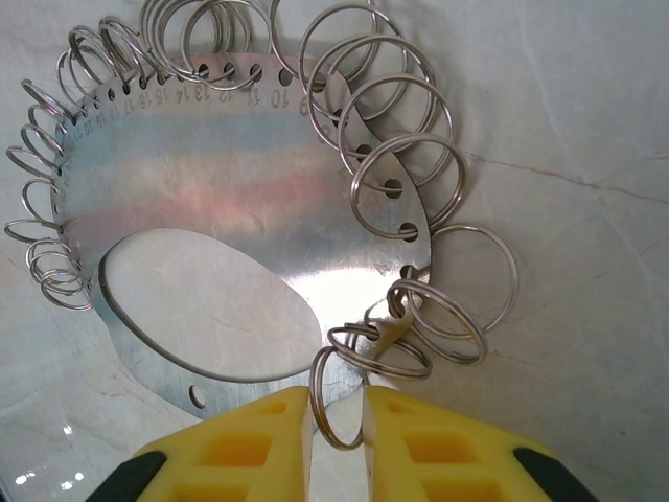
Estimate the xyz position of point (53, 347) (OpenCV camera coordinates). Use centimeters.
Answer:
(-14.9, 5.2, 22.0)

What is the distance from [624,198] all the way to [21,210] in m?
0.256

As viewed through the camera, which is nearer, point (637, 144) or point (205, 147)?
point (637, 144)

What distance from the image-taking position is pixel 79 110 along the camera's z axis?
155 mm

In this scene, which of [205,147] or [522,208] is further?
[205,147]

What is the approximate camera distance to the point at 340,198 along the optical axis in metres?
0.097

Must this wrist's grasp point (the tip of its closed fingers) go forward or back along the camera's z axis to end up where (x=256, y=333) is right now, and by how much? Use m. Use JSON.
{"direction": "forward", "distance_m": 0.031}

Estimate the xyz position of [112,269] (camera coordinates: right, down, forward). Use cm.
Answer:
(-8.9, 0.7, 16.8)

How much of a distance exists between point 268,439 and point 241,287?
61 millimetres

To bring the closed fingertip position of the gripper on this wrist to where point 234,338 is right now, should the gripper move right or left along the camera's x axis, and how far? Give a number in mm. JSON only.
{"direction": "left", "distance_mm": 32}

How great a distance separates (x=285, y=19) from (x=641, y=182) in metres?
0.082

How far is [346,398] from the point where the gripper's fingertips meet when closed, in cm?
1.6

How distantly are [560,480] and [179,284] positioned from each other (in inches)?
4.84

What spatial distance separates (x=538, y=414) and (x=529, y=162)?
4.9cm

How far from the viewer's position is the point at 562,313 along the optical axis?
0.075 metres

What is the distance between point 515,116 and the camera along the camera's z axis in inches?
2.92

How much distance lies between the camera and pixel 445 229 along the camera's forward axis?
84mm

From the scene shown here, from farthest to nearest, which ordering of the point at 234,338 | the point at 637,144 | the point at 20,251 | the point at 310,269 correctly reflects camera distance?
the point at 20,251 > the point at 234,338 > the point at 310,269 > the point at 637,144

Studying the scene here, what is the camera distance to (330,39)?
93 millimetres

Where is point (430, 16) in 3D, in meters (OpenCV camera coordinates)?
(0.020, -0.046, 0.079)

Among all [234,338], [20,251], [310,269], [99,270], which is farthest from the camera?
[20,251]

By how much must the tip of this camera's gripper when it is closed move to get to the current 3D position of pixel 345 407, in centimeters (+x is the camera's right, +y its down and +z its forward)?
(0.3, 0.6, 1.6)

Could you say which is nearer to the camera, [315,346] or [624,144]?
[624,144]

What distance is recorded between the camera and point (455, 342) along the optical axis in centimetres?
8.8

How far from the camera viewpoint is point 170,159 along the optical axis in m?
0.131

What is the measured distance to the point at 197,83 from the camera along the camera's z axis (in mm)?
115

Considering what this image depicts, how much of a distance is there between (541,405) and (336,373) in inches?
1.89
